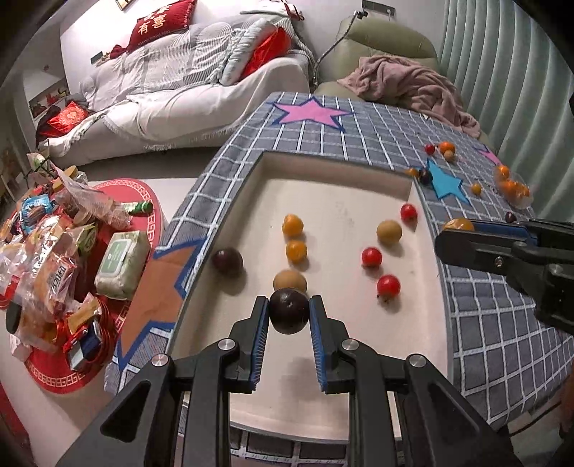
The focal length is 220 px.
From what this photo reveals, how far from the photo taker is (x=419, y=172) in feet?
0.987

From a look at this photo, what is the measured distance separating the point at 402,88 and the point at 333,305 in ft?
3.551

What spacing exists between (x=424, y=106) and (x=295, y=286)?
1075 mm

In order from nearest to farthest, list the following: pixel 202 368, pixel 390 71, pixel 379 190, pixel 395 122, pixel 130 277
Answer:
pixel 202 368 < pixel 379 190 < pixel 130 277 < pixel 395 122 < pixel 390 71

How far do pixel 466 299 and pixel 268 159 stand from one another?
0.304m

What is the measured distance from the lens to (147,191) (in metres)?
0.586

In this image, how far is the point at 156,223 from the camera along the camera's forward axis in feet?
1.645

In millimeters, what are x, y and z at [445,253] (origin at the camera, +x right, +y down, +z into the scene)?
(82, 4, 95)

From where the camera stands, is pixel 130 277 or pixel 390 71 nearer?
pixel 130 277

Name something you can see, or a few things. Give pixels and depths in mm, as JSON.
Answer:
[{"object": "round dark purple fruit", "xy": [289, 311], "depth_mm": 115}, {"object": "white tray", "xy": [334, 212], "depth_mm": 252}]

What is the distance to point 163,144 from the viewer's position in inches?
42.37

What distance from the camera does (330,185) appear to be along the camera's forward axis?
0.920 feet

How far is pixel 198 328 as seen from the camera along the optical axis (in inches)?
6.45

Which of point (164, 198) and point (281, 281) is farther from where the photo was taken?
point (164, 198)

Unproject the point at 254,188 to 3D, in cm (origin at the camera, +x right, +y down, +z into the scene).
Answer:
(-4.3, -7.0, 26.5)

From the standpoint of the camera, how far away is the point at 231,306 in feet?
0.603

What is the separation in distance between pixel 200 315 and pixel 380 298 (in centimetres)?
16.0

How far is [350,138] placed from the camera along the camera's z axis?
37.9 cm
